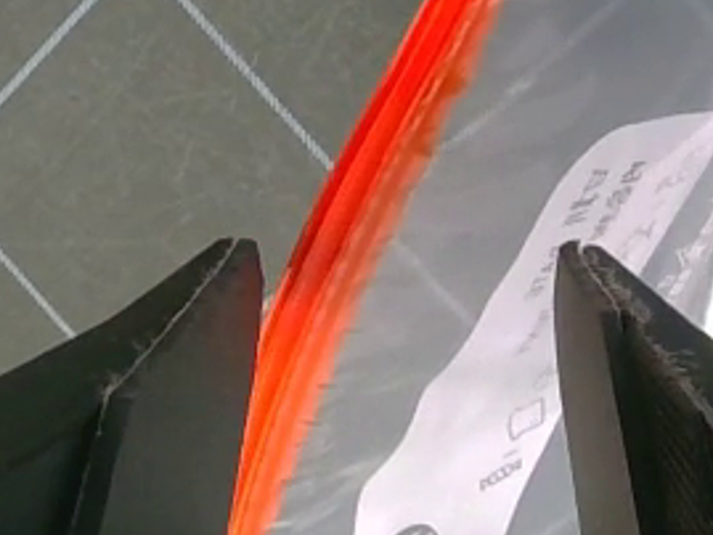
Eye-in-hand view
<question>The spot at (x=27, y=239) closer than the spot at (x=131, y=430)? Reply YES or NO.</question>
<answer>NO</answer>
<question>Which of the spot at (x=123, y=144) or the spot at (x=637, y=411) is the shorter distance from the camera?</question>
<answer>The spot at (x=637, y=411)</answer>
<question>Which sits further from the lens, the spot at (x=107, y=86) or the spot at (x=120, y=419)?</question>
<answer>The spot at (x=107, y=86)</answer>
